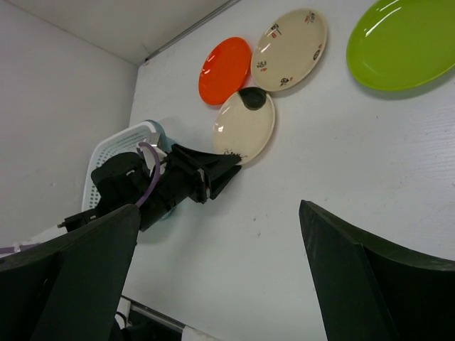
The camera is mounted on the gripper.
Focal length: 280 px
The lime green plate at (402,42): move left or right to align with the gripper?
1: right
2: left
2
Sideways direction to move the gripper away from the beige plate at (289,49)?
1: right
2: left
2
